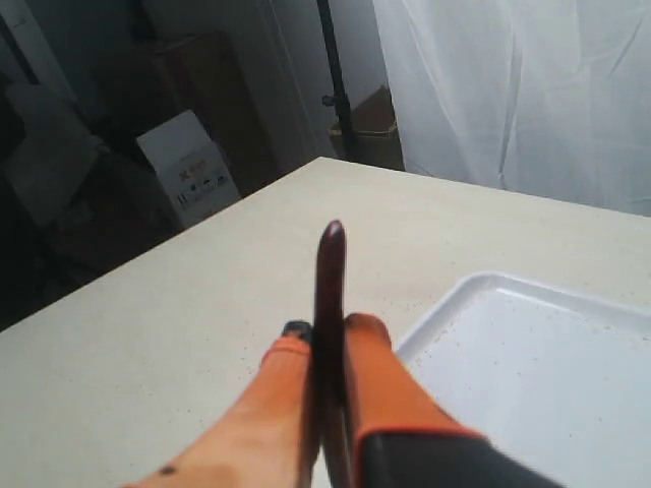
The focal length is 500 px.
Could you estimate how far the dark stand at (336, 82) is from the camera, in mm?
887
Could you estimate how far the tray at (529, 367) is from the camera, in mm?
365
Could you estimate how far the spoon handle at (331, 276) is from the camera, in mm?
107
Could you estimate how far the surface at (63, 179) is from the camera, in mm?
1427
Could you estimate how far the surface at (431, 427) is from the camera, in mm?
65
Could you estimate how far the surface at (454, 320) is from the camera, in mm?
427
